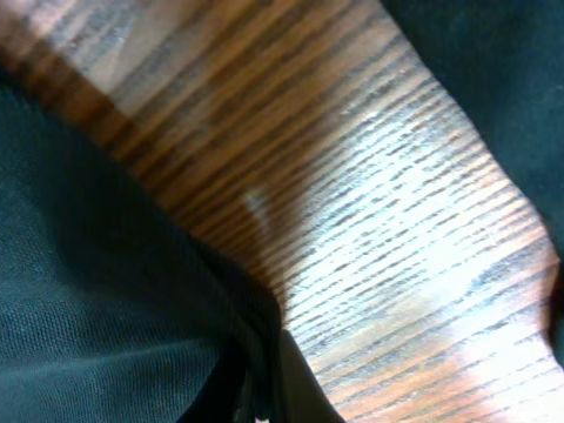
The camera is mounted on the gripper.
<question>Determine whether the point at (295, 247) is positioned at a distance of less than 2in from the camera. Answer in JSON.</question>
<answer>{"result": false}</answer>
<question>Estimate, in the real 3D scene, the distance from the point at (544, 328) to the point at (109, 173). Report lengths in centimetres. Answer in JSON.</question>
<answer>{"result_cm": 11.6}</answer>
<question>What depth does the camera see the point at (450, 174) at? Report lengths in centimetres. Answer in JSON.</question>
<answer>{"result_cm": 7.8}</answer>
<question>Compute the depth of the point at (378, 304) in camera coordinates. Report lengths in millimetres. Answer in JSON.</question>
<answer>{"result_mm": 97}</answer>
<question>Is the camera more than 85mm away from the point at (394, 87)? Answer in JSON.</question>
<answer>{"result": false}</answer>
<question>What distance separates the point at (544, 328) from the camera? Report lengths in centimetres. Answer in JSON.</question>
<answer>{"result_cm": 10.6}</answer>
